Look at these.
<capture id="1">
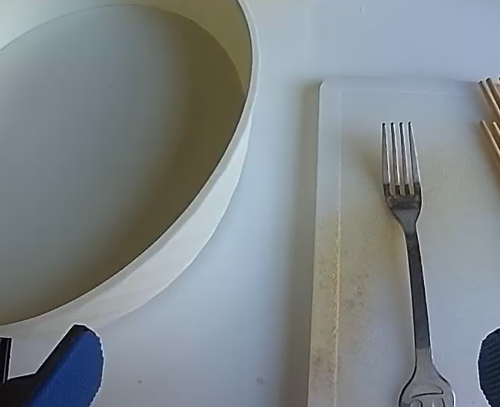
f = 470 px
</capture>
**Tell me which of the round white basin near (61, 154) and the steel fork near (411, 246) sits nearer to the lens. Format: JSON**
{"value": "steel fork"}

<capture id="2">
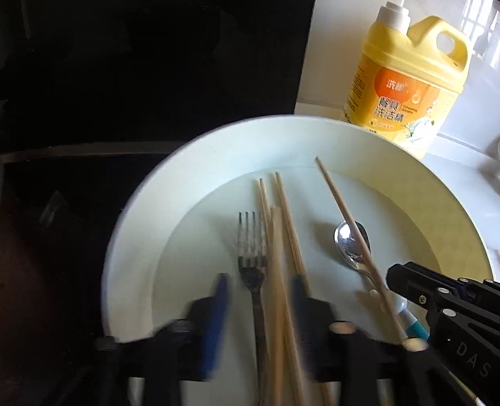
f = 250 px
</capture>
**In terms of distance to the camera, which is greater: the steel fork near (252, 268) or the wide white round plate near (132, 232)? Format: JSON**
{"value": "steel fork"}

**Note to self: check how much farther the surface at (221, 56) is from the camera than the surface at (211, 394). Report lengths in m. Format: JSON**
{"value_m": 0.086}

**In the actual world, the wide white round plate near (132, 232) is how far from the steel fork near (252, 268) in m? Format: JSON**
{"value_m": 0.091}

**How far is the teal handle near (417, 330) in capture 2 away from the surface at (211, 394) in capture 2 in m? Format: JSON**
{"value_m": 0.153}

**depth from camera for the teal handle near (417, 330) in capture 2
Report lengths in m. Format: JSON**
{"value_m": 0.132}

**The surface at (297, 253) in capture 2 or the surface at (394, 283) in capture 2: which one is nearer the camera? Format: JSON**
{"value": "surface at (394, 283) in capture 2"}

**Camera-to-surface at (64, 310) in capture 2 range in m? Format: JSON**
{"value_m": 0.125}

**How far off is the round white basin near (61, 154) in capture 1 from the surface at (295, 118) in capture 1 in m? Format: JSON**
{"value_m": 0.158}

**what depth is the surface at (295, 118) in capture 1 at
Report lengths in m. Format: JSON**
{"value_m": 0.312}

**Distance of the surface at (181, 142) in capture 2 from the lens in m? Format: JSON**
{"value_m": 0.294}

